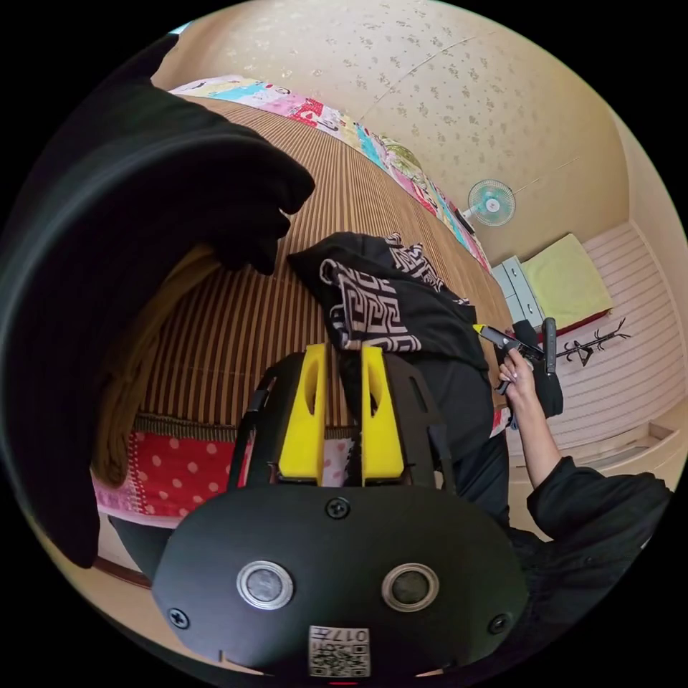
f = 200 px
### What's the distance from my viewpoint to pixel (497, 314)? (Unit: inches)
36.6 in

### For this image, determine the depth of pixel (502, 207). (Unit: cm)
104.2 cm

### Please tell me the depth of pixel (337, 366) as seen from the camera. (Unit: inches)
8.8 in

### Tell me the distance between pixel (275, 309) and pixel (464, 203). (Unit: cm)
211.6 cm

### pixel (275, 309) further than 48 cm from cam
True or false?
false

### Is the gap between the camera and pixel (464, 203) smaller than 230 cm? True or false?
true

